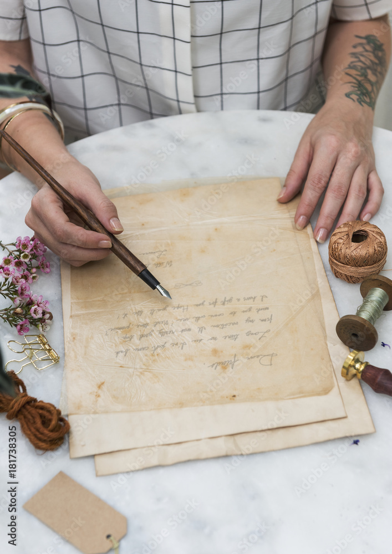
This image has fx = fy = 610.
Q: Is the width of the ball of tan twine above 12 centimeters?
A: no
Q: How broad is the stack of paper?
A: Maybe 28.1 centimeters.
